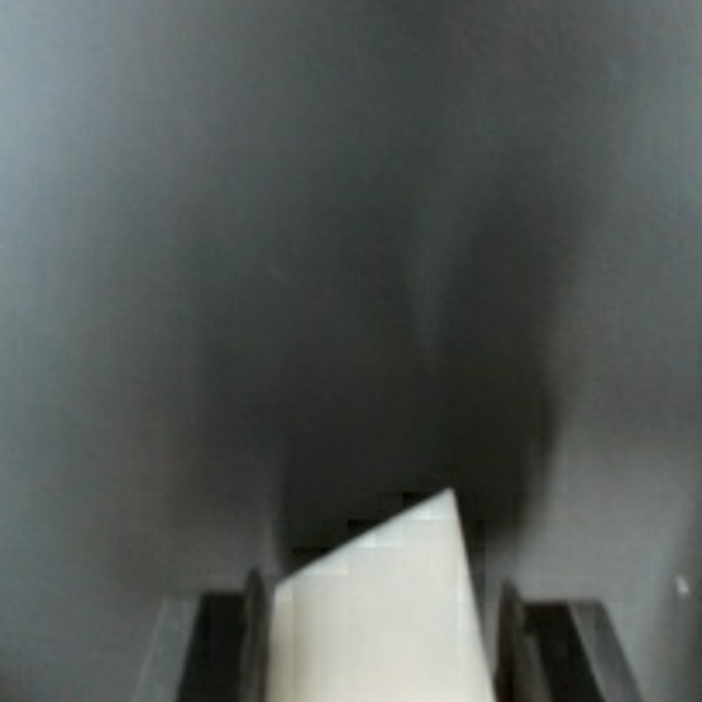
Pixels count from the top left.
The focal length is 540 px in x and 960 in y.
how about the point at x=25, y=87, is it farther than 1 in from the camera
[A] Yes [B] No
[A]
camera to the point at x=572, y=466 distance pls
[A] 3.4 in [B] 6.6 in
[A]
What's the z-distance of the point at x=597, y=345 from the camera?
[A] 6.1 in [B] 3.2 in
[B]
